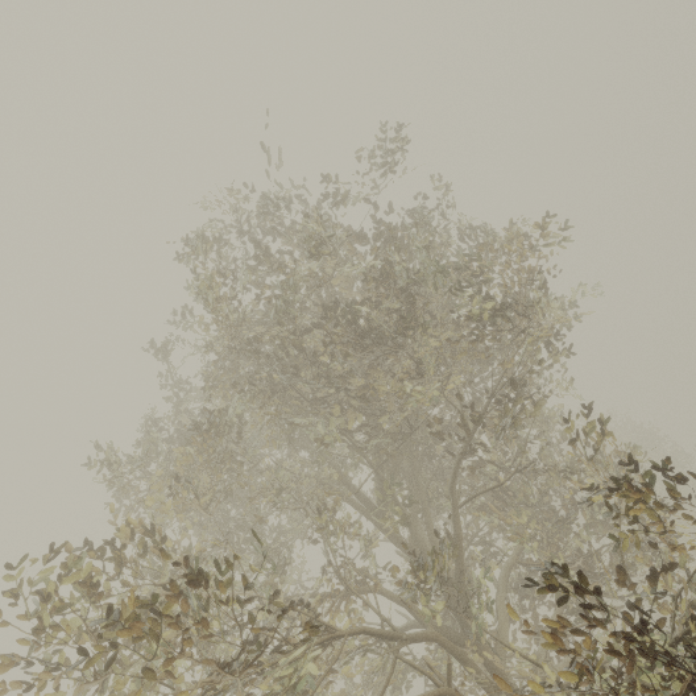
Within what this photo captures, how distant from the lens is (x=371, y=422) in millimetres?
8725

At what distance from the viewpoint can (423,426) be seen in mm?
9070

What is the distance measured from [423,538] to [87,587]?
20.5 ft

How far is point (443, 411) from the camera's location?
9366 mm

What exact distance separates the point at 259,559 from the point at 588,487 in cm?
742

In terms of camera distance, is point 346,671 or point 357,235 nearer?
point 346,671

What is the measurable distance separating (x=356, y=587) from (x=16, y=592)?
445 centimetres

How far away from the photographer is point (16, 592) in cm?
376

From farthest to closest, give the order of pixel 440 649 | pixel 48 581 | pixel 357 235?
pixel 440 649, pixel 357 235, pixel 48 581

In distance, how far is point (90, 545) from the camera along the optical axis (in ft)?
14.7

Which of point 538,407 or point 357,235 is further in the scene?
point 357,235

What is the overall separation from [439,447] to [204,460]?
186 inches

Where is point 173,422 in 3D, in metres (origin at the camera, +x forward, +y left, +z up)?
(9.97, 4.12, -1.75)

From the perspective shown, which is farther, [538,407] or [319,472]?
[319,472]

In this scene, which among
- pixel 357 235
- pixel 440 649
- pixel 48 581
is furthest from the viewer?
pixel 440 649

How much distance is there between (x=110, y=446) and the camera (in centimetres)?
724

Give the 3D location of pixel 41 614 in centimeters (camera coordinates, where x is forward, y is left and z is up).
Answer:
(419, 301, -262)

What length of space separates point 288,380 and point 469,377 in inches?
175

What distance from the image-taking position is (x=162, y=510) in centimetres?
526

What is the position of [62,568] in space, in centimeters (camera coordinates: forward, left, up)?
(400, 268, -207)

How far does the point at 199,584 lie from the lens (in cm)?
346

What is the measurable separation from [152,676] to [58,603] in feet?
4.43

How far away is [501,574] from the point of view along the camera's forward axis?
317 inches
